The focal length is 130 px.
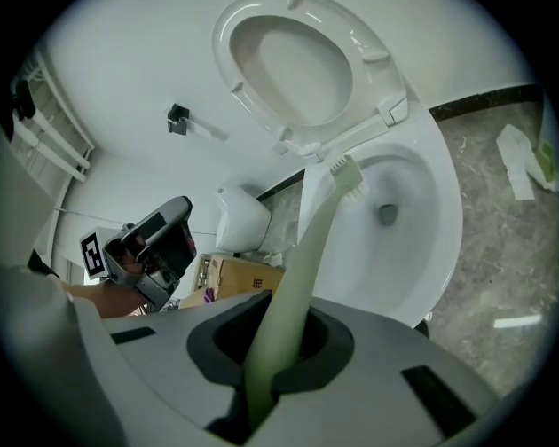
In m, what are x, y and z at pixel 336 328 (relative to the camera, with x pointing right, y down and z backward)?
(0.029, 0.053, -0.054)

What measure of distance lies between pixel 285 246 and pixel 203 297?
698 millimetres

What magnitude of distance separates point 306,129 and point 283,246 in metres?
0.92

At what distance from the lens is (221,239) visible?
1198mm

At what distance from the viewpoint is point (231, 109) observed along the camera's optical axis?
0.62 m

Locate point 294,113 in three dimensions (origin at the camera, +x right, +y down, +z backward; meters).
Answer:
(0.041, -0.298, -0.301)

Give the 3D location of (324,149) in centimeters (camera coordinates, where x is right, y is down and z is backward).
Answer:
(12.4, -20.5, -33.4)

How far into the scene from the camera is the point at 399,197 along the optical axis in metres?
0.33

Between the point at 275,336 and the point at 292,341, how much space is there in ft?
0.04

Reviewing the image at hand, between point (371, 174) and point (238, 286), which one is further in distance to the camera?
point (238, 286)

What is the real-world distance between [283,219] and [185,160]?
3.913 feet

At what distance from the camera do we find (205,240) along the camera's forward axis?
1659mm

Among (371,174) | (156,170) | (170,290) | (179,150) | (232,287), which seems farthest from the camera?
(156,170)

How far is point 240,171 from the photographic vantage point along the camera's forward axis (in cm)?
124.2

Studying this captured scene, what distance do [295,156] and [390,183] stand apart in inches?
29.25

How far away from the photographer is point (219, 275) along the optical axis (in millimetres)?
686

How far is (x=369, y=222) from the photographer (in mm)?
409

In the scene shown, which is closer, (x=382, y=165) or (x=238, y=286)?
(x=382, y=165)

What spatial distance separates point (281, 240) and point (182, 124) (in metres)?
1.15

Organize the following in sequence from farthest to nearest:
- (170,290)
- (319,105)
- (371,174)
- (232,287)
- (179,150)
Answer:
(179,150) → (232,287) → (371,174) → (319,105) → (170,290)

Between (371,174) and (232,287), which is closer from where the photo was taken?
(371,174)

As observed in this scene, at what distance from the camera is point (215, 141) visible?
88.4 centimetres

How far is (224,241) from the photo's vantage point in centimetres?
120.7
